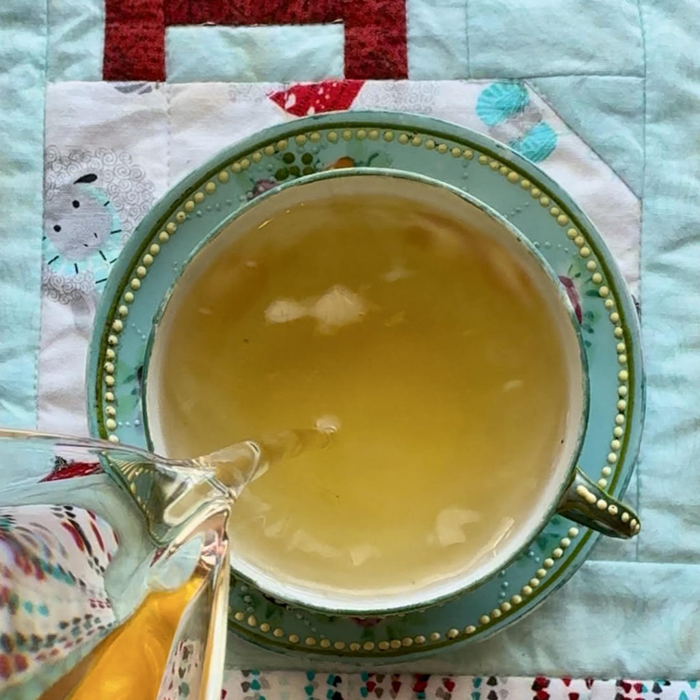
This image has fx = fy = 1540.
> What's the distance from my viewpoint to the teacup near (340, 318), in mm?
420
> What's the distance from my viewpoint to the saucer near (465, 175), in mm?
422
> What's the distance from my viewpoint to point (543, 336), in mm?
409
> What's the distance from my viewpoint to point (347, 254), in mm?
417
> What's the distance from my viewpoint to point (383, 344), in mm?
422
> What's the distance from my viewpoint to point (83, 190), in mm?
462
